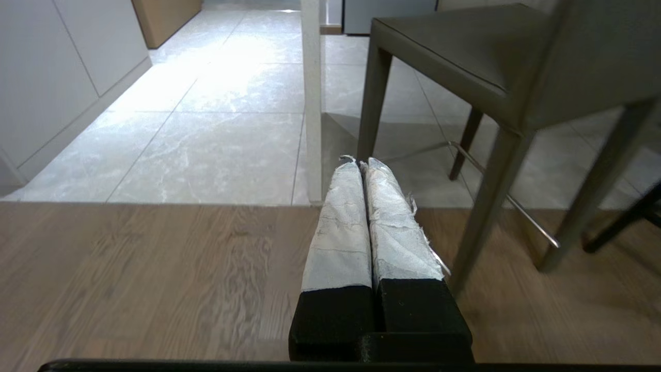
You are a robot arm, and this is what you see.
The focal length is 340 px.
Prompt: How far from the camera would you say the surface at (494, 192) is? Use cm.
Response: 54 cm

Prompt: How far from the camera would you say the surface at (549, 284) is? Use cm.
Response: 90 cm

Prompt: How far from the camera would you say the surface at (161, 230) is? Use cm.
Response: 101 cm

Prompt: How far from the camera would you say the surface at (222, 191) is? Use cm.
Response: 114 cm

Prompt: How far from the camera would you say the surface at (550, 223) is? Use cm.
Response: 106 cm

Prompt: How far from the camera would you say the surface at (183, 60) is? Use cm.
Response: 200 cm

